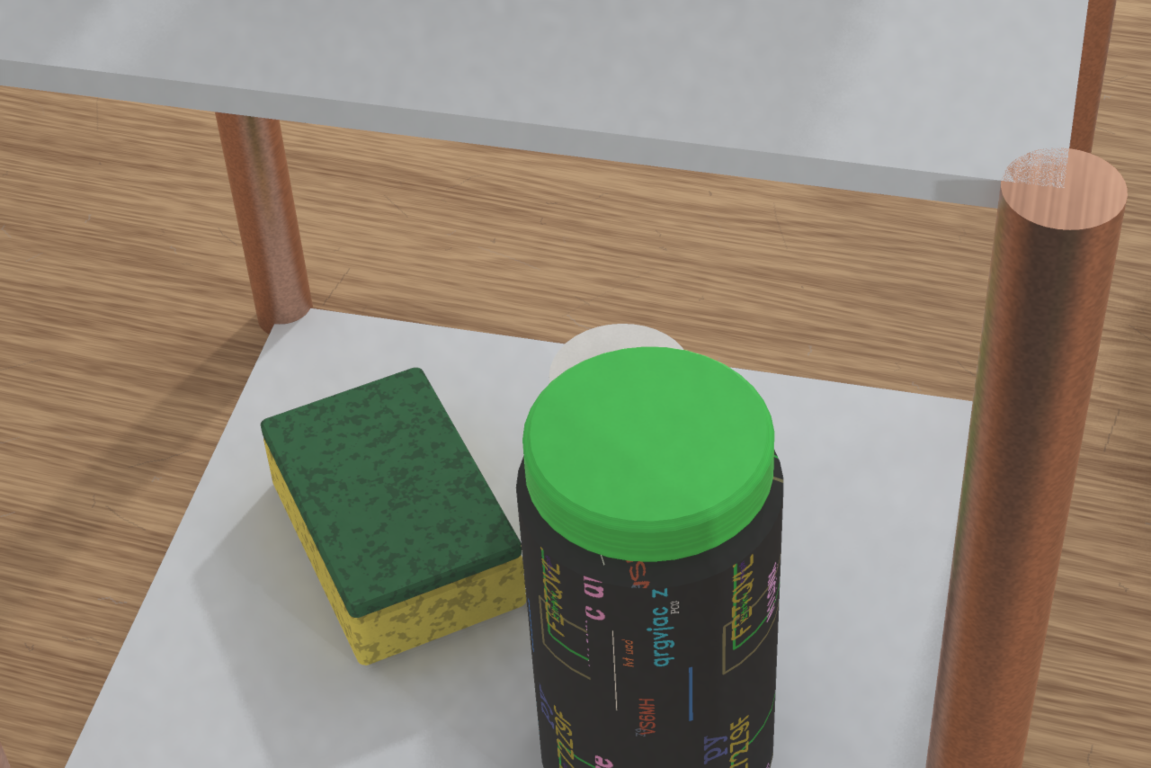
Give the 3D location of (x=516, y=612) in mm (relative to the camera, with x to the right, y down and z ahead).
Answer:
(-19, 72, 687)

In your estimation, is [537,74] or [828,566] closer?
[537,74]

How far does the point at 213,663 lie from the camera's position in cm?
67.8

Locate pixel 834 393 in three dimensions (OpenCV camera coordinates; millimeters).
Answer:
(88, 3, 747)

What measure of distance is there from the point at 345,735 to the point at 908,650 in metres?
0.174

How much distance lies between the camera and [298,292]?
0.775 meters

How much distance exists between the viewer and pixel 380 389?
0.714m

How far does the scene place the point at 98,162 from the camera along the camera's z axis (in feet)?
2.816

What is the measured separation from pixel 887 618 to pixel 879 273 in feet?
0.535

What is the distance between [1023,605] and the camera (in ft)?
1.388

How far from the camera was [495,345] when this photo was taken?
0.770 meters

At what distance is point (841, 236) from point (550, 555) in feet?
0.989

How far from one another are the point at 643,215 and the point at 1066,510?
429 mm

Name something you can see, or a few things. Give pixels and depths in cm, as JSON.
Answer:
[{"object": "jar", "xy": [652, 563], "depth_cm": 53.6}]

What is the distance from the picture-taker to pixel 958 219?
2.670ft

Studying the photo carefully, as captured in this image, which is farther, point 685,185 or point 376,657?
point 685,185

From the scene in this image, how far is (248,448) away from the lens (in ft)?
2.429

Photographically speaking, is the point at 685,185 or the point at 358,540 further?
the point at 685,185
